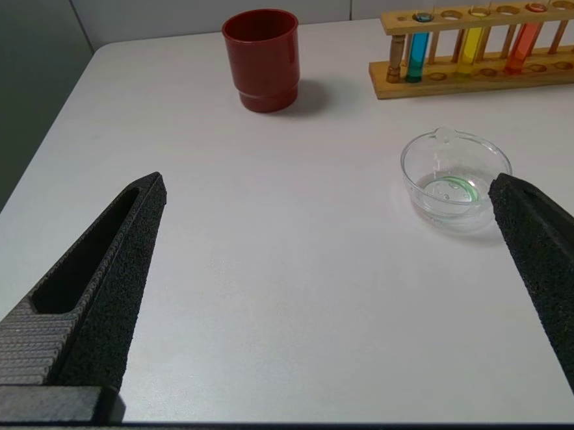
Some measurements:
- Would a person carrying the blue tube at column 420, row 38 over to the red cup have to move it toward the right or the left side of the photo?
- left
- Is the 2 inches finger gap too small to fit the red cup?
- yes
